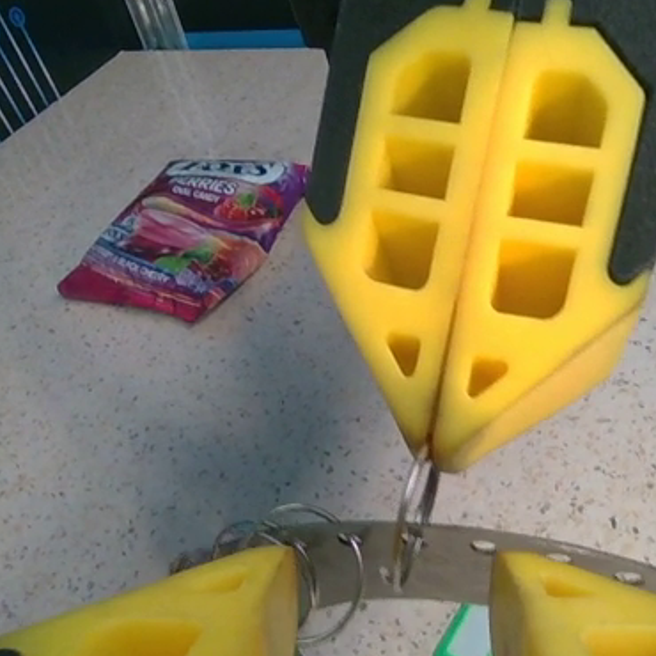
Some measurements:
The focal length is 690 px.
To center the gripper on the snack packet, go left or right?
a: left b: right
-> a: left
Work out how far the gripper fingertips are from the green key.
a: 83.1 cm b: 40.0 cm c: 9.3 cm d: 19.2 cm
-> d: 19.2 cm
